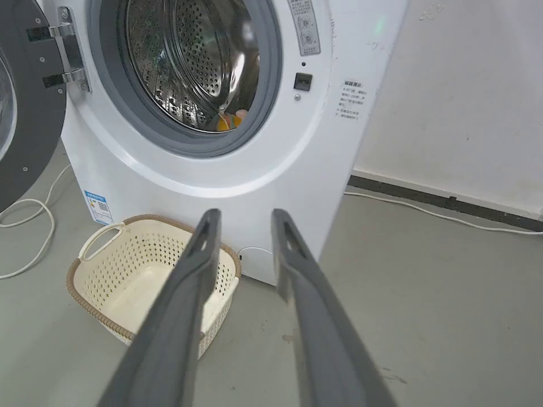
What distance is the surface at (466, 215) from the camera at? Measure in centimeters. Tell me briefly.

Roughly 98.4 centimeters from the viewpoint.

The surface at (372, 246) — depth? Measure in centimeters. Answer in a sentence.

I'd estimate 83.9 centimeters.

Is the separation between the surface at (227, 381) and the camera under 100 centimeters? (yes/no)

yes

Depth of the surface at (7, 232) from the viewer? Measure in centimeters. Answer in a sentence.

The camera is 70.1 centimeters from the surface at (7, 232).

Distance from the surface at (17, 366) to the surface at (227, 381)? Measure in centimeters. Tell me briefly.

approx 40.8 centimeters

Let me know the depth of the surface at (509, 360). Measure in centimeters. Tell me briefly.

62.1 centimeters or so.

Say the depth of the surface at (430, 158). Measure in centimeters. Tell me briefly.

92.5 centimeters or so.

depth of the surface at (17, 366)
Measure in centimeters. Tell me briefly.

46.4 centimeters, roughly.

